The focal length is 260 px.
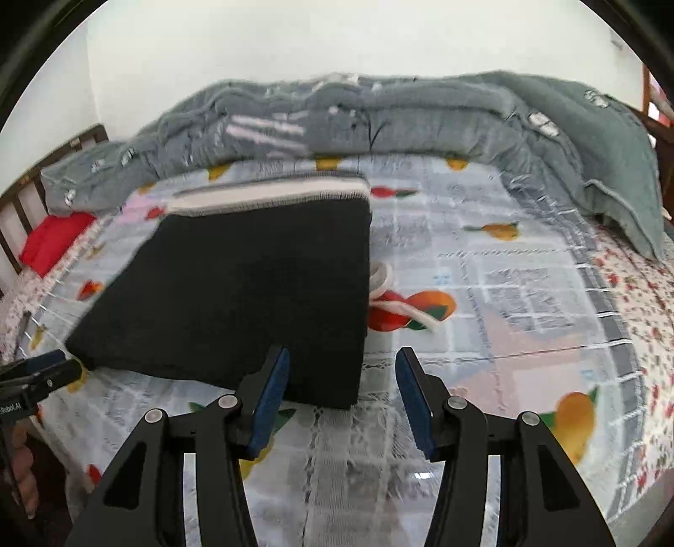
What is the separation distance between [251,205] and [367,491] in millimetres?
286

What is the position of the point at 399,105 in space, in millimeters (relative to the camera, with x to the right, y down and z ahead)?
(100, -314, 364)

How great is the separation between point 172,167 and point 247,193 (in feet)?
1.417

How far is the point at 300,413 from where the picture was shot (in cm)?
15.5

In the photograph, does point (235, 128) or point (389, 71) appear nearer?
point (235, 128)

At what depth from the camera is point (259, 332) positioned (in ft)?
0.539

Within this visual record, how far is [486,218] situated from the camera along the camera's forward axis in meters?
0.303

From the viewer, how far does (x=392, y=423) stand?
0.475 ft

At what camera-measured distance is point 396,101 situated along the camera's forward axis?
36.1 cm

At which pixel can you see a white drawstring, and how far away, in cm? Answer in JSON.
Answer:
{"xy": [411, 311], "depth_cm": 21.0}

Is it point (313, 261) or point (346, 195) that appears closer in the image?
point (313, 261)

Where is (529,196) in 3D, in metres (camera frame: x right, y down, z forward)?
(0.334, -0.161, 0.354)

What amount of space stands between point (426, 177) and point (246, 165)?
35.7 centimetres

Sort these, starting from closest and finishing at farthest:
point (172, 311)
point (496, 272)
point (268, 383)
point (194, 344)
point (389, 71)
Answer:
point (268, 383) → point (194, 344) → point (172, 311) → point (496, 272) → point (389, 71)

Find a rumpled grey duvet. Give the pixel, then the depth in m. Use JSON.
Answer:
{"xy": [379, 114], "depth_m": 0.379}

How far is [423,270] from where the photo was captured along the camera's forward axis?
9.68 inches

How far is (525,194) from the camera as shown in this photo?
1.174ft

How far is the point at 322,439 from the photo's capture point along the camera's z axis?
142 millimetres

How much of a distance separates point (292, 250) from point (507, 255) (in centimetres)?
22.0
